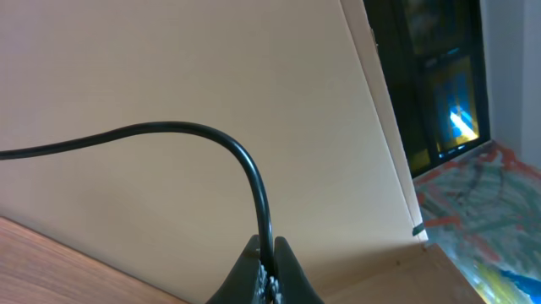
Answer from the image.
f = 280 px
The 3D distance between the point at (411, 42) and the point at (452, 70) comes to 0.461 metres.
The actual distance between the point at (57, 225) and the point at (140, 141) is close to 0.299 metres.
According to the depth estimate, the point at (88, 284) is 0.624 metres from the camera.
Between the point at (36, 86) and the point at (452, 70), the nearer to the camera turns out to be the point at (36, 86).
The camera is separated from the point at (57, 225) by 0.593 metres.
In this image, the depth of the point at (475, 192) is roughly 2.221 metres.
